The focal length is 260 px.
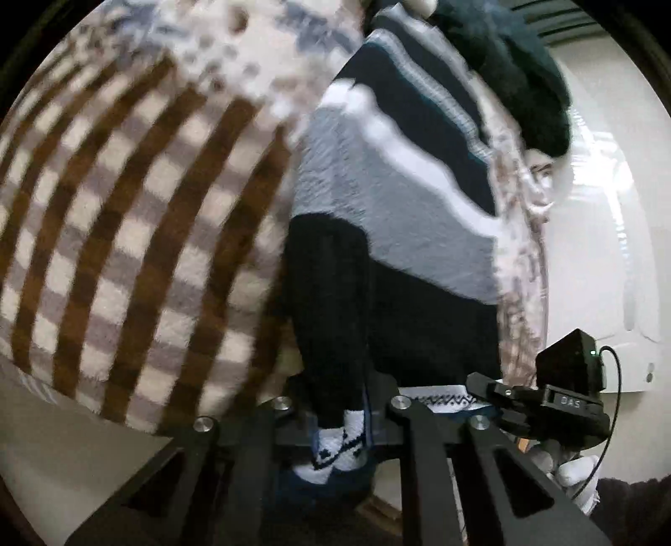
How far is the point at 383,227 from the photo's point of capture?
0.541ft

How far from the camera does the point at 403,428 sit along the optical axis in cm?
7.2

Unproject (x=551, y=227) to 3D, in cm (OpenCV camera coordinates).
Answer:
(67.5, -17.2, 57.3)

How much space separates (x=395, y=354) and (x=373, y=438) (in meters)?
0.094

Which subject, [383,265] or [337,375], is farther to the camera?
[383,265]

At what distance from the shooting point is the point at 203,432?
2.51 inches

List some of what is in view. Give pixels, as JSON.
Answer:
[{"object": "checked blanket", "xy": [125, 234]}, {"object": "sweater", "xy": [402, 176]}]

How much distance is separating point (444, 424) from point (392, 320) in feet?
0.300

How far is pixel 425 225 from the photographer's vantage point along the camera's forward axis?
18.9cm

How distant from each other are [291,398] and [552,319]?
0.801 m

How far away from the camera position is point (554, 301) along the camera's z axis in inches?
21.78

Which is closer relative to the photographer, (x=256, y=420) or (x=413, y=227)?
(x=256, y=420)

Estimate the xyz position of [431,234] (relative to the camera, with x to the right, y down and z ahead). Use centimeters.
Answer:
(7.7, -3.9, 19.3)

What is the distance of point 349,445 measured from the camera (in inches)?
3.24

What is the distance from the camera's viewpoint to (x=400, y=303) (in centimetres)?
16.6

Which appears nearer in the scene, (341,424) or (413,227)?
(341,424)

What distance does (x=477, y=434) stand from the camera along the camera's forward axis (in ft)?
0.199

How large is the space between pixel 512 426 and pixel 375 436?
0.608 ft
